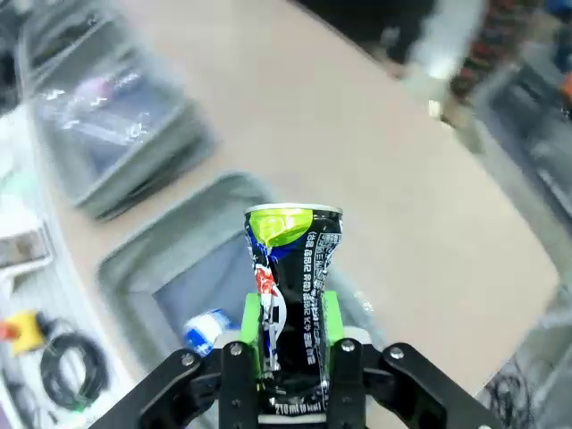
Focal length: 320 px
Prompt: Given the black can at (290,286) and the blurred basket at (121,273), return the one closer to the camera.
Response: black can

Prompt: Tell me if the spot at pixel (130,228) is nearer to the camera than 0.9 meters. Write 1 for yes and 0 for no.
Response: 1

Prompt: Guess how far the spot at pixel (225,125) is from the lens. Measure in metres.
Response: 0.467

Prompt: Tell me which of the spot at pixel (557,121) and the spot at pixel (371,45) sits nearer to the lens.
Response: spot at pixel (371,45)

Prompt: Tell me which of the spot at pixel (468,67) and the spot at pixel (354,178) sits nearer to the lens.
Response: spot at pixel (354,178)

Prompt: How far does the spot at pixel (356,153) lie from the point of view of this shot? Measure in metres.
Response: 0.448

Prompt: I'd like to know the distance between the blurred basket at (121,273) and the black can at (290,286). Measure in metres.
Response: 0.286

